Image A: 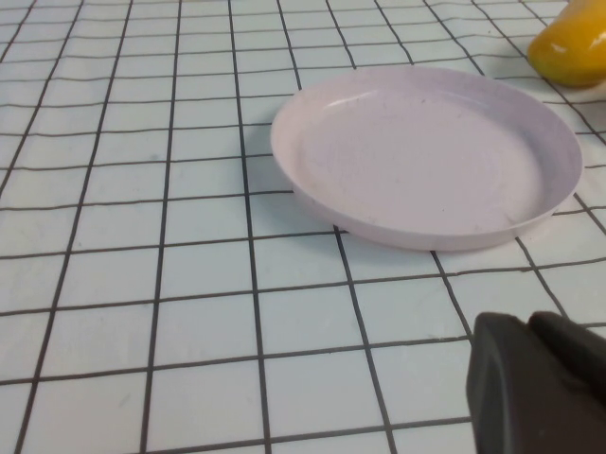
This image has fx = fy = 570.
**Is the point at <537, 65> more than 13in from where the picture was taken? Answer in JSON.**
{"value": true}

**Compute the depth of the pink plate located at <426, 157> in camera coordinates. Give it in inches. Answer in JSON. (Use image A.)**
{"value_in": 14.0}

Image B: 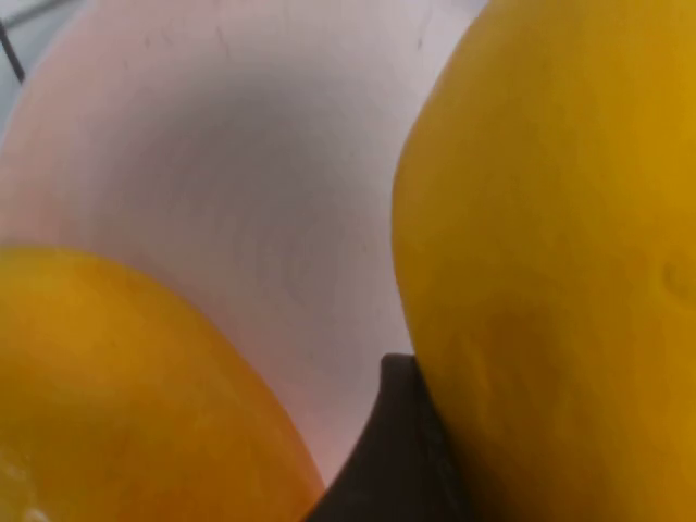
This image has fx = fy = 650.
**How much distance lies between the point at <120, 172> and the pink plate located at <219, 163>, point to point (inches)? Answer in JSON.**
{"value_in": 1.1}

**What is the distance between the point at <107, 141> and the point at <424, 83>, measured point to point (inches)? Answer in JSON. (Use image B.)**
{"value_in": 3.5}

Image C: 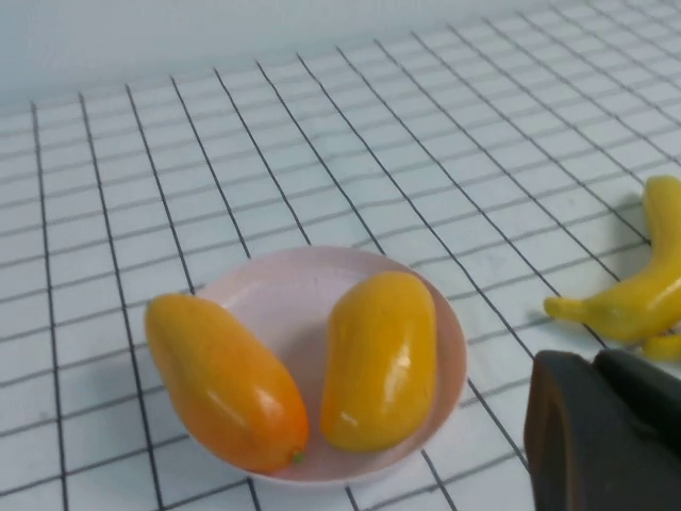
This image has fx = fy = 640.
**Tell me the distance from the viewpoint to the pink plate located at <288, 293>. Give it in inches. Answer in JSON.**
{"value_in": 17.3}

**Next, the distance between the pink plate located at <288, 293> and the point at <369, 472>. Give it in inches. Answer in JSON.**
{"value_in": 5.9}

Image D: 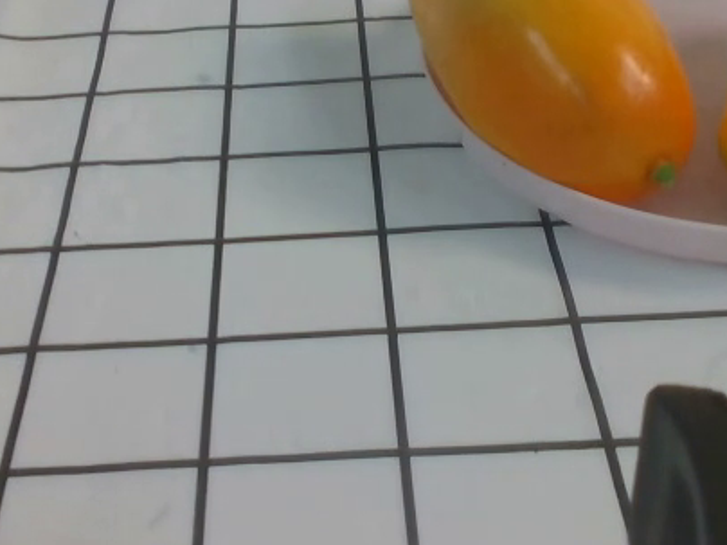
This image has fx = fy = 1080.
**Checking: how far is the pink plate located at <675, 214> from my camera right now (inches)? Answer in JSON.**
{"value_in": 12.1}

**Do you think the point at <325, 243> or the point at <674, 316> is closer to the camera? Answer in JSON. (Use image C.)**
{"value": "point at <674, 316>"}

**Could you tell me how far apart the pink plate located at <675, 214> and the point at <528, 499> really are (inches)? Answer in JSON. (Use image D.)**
{"value_in": 4.0}

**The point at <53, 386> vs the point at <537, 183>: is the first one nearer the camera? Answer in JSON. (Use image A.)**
{"value": true}

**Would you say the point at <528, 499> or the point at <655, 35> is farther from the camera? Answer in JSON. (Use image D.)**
{"value": "point at <655, 35>"}

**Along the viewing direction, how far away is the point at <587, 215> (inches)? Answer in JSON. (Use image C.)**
{"value_in": 19.0}

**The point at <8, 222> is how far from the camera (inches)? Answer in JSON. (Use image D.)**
{"value_in": 12.8}

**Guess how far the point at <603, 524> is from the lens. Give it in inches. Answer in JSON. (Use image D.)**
{"value_in": 9.6}

